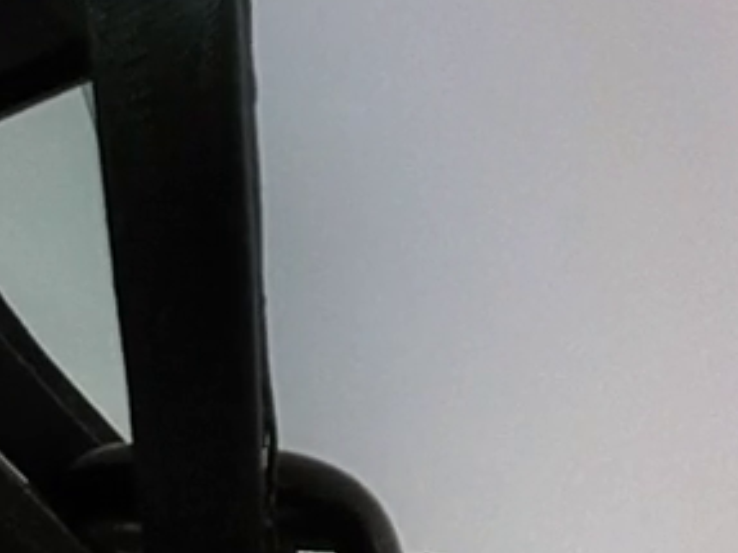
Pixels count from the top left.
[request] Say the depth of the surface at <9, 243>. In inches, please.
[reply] 22.6
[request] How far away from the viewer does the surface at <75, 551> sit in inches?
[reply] 3.0
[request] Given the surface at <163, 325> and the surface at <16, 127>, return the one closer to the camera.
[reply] surface at <163, 325>
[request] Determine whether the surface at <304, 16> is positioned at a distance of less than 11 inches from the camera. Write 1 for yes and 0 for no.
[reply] 0
